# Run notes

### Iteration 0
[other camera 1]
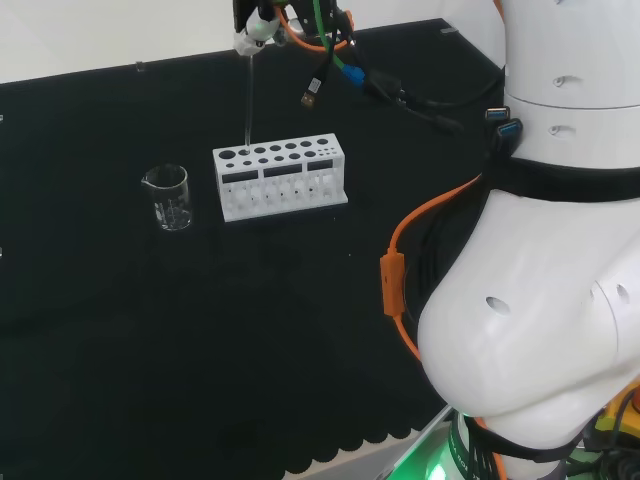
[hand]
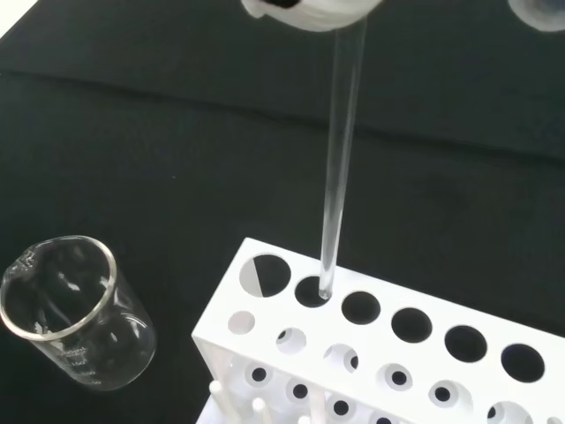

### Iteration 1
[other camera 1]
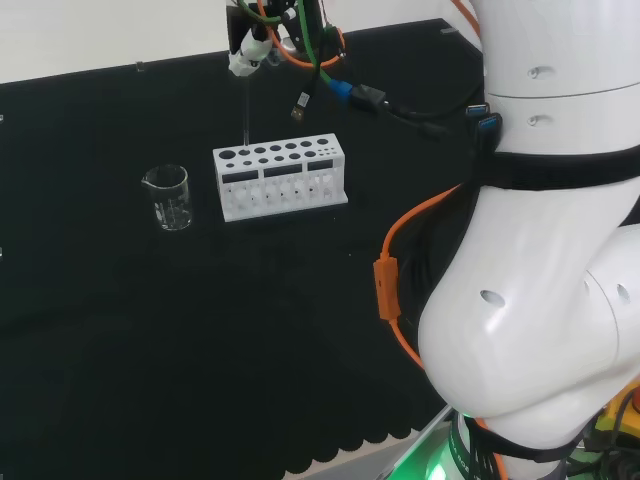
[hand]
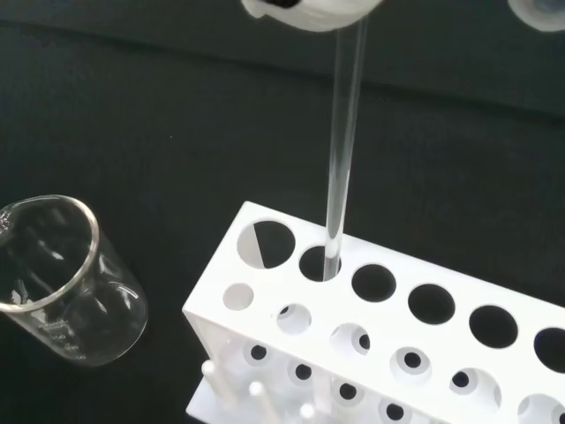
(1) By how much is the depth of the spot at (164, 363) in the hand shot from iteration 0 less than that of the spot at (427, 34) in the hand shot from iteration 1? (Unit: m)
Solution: 0.107 m
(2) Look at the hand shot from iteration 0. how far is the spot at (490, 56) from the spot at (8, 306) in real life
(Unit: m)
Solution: 0.492 m
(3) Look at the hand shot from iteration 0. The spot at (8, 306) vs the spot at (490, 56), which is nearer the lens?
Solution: the spot at (8, 306)
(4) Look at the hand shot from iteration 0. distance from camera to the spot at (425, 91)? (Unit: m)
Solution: 0.535 m
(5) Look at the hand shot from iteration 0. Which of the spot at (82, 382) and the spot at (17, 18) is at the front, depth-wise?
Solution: the spot at (82, 382)
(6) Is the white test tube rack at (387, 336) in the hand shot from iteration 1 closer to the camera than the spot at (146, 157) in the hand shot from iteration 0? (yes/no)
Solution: yes
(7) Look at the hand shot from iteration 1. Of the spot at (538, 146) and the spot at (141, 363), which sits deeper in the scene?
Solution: the spot at (538, 146)
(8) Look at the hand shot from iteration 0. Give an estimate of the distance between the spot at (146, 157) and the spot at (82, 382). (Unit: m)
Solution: 0.221 m
